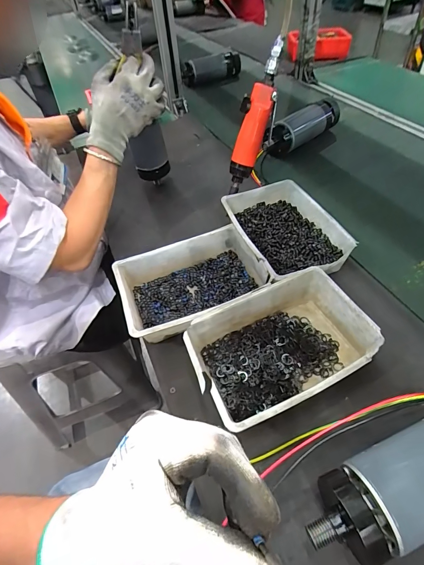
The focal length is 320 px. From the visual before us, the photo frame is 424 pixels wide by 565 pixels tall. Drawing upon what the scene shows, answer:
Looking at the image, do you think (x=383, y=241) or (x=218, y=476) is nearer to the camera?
(x=218, y=476)

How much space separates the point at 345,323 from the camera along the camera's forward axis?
0.407 meters

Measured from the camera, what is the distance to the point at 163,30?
0.816 metres

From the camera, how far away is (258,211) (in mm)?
579

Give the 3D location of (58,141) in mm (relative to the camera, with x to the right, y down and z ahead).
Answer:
(-412, -378, 858)

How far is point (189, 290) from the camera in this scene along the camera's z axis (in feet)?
1.627

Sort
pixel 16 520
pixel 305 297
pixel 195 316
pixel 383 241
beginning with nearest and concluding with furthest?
pixel 16 520 < pixel 195 316 < pixel 305 297 < pixel 383 241

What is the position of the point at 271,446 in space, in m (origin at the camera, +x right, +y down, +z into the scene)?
(0.064, 0.176, 0.345)

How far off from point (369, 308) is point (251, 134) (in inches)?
13.16

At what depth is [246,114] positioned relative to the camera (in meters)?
0.526

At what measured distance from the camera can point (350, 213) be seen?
0.596 m

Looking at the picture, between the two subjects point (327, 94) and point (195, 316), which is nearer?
point (195, 316)

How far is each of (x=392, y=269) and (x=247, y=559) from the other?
0.454m

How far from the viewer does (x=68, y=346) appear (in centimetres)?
70.2

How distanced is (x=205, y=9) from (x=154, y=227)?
2.149 metres

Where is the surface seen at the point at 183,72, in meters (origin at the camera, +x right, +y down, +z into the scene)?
(-0.101, -0.730, 1.116)

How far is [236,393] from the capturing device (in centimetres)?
37.9

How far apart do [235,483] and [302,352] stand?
0.860ft

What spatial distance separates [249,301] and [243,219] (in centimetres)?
20.9

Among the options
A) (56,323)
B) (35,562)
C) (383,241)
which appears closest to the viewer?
(35,562)

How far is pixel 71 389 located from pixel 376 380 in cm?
119.7

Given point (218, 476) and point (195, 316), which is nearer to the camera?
point (218, 476)

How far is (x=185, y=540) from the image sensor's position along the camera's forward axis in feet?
0.575
